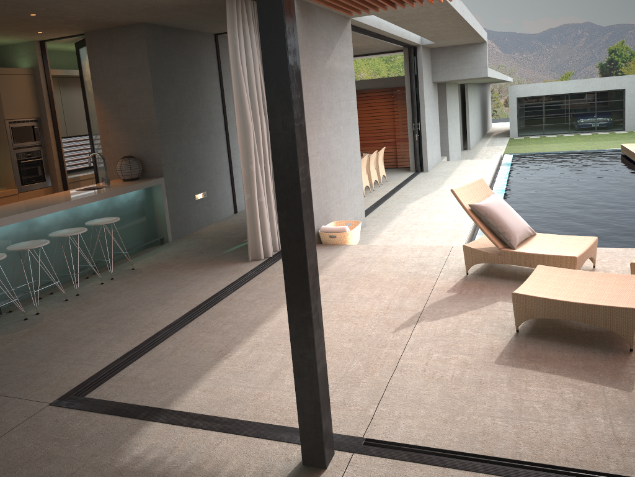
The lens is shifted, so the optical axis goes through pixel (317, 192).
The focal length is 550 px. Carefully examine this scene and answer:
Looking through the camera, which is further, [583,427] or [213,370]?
[213,370]

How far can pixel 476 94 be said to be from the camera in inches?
1117

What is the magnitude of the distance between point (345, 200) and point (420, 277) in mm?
2851

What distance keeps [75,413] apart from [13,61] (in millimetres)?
6530

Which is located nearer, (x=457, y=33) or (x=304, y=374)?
(x=304, y=374)

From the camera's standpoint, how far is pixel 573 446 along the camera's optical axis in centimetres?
264

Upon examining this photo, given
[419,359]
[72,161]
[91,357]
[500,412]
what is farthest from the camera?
[72,161]

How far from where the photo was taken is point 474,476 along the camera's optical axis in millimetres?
2462

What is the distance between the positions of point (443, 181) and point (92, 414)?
416 inches

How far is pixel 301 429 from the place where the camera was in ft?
8.56

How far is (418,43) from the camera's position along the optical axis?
1361 centimetres

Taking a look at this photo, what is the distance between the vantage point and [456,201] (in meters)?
10.3

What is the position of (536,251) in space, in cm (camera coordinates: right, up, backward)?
(193, -52, -483)

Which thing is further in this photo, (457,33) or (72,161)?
(457,33)

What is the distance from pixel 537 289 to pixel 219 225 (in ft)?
17.8

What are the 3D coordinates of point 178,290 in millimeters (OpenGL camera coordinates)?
(-1388, -975, -5462)

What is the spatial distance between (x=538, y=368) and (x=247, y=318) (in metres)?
2.30

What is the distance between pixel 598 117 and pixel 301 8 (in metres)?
26.2

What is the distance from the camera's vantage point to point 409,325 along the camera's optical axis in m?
4.19

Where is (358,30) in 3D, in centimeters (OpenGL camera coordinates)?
(72, 284, -965)

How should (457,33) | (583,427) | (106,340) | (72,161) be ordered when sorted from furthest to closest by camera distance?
(457,33)
(72,161)
(106,340)
(583,427)

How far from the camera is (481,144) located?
27193 millimetres

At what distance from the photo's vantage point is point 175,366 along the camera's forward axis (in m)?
3.85
